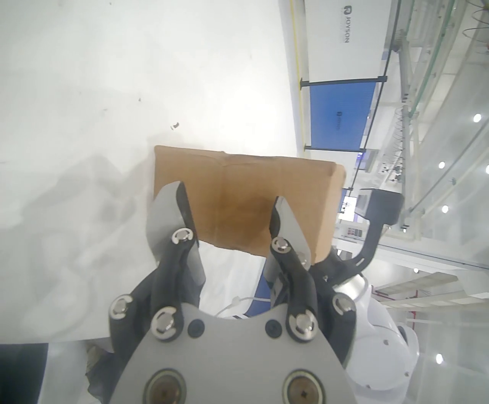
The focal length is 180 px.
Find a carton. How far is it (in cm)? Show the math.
Pixel: (245, 183)
Opposite edges: (240, 250), (251, 155)
Apparent size = √((251 - 240)² + (250 - 155)²) = 96 px
True size ≈ 7.7 cm
Distance from the camera = focal length · true size / apparent size = 180 · 7.7 / 96 = 14.4 cm
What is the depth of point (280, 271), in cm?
8.5
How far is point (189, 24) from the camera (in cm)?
18.1
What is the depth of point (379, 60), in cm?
211.1
